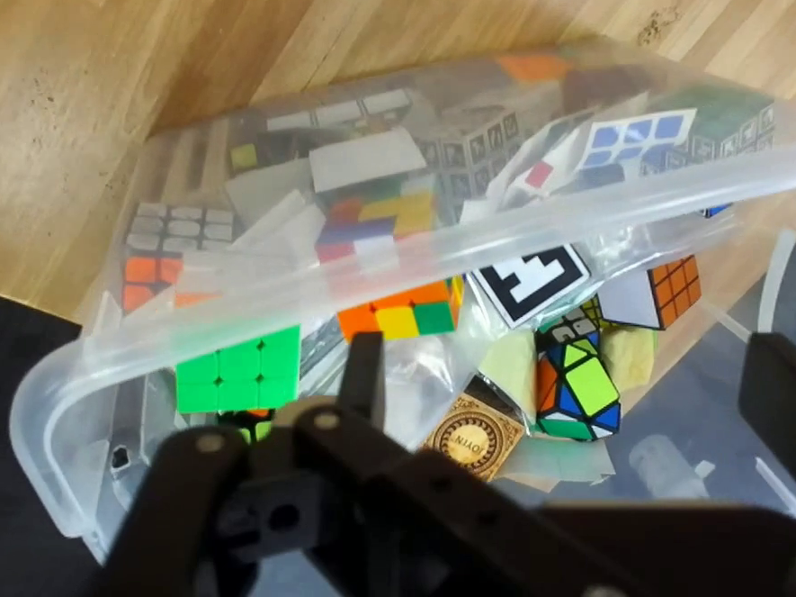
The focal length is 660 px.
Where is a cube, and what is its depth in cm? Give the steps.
Pixel: (576, 406)
Edges: (556, 345), (587, 440)
Apparent size = sqrt((587 - 556)**2 + (440 - 345)**2) = 100 px
True size ~ 7.6 cm
Depth = focal length * true size / apparent size = 660 * 7.6 / 100 = 50.2 cm
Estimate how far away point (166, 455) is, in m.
0.104
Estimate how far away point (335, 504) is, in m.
0.114
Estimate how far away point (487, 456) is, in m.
0.484
